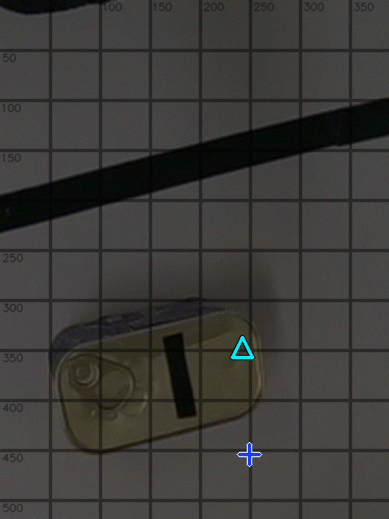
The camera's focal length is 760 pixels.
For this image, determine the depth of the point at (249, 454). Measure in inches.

The point at (249, 454) appears at a camera distance of 17 in.

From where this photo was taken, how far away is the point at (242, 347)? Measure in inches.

The depth of the point at (242, 347) is 14 in.

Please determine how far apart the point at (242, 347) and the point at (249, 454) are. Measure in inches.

Straight-line distance, the point at (242, 347) to the point at (249, 454): 4 in.

